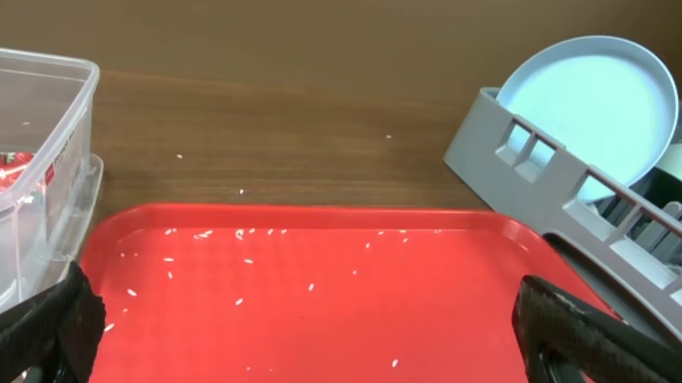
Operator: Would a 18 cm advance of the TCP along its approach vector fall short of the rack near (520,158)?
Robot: Yes
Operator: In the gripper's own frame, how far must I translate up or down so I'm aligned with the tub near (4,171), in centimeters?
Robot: Go 9.8 cm down.
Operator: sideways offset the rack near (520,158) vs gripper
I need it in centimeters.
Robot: Just about 22.0 cm to the right.
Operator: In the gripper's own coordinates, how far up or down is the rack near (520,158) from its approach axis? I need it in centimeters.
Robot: Shift 13.7 cm down.
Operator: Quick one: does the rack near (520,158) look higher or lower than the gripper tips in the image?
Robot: In the image, the rack near (520,158) appears higher than the gripper tips.
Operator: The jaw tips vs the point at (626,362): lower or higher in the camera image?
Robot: In the camera image, the jaw tips appear higher than the point at (626,362).
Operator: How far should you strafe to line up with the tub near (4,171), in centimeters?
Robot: I'd say 24.6 cm to the left.
